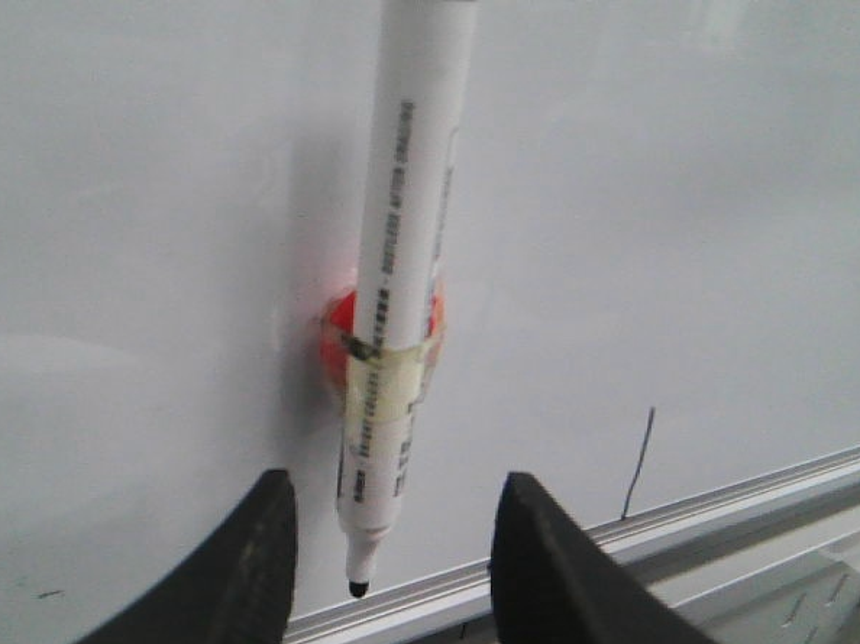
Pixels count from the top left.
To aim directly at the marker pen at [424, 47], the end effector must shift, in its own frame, up.
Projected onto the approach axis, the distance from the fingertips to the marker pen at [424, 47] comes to 1 inch.
